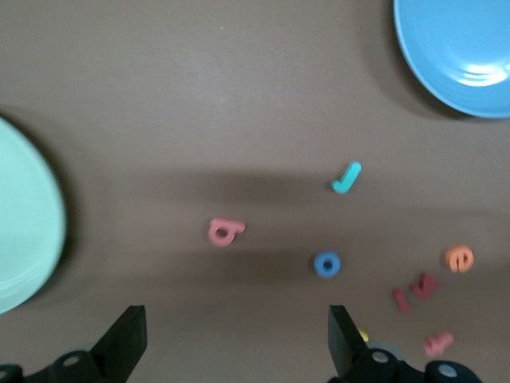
would 60 millimetres of forward travel leave the gripper short of the blue plate at (x=454, y=40)

yep

Lateral shift needed to align the end effector with the blue plate at (x=454, y=40), in millimetres?

right 190

in gripper frame, up/down to the blue plate at (x=454, y=40), in millimetres?

up 193

